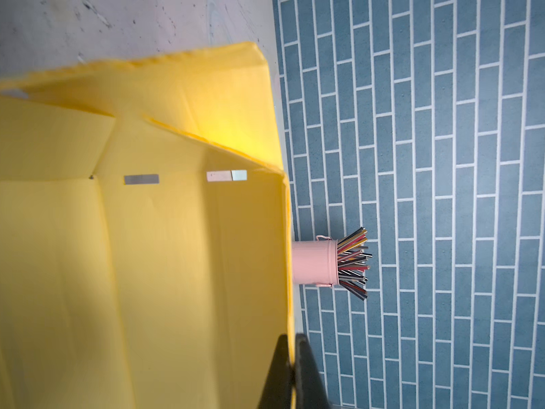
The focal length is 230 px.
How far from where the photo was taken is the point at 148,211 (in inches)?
4.02

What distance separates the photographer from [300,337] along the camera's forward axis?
0.09 meters

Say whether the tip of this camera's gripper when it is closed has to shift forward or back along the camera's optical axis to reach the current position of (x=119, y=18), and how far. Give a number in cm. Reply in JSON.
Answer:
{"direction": "forward", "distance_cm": 8.5}

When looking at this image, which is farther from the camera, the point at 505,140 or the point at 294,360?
the point at 505,140

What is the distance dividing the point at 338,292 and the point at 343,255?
0.21m

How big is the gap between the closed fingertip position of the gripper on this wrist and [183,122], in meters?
0.09

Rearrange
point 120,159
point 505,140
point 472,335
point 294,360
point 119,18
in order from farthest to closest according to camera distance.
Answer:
point 472,335 > point 505,140 > point 119,18 > point 120,159 > point 294,360

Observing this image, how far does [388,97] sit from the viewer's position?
20.43 inches

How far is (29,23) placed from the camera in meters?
0.13

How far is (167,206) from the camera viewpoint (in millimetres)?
101

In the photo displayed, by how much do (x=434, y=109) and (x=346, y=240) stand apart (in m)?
0.33

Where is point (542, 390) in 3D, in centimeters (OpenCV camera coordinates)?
(65.3, 41.9, 48.5)

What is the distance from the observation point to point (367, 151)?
54.8 centimetres

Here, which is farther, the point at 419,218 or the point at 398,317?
the point at 398,317

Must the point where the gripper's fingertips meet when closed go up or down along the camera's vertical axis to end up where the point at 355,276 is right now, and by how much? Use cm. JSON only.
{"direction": "down", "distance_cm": 7.6}

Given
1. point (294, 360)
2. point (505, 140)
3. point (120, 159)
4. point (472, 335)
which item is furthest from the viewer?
point (472, 335)

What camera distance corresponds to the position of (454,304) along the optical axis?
20.63 inches

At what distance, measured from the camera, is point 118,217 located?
103 mm

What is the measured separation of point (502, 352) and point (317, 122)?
69.3 cm

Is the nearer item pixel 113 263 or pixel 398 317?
pixel 113 263

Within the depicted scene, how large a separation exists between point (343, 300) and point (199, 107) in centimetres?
64.0

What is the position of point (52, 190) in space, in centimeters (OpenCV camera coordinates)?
(-7.7, -0.5, 8.8)

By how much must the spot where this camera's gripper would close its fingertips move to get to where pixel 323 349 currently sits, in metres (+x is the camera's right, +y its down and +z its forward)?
(0.144, 0.344, 0.558)

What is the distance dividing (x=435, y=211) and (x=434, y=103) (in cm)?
22.7

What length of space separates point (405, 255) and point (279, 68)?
0.54 m

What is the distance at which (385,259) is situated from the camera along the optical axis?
0.56 meters

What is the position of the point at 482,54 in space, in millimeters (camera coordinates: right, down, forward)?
(431, -289, 451)
